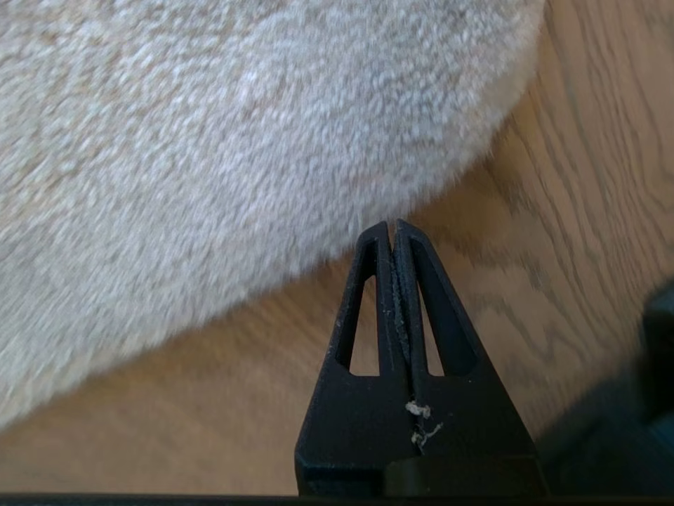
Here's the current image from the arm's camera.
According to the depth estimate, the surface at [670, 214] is 13.0 in from the camera.
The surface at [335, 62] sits 7.2 in from the camera.
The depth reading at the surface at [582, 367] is 16.5 in.
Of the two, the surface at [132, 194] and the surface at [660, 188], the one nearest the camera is the surface at [132, 194].
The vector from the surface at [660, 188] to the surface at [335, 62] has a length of 10.3 in.
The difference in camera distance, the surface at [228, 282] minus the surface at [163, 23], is 2.6 in.
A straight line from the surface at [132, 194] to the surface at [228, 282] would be 2.4 in long.
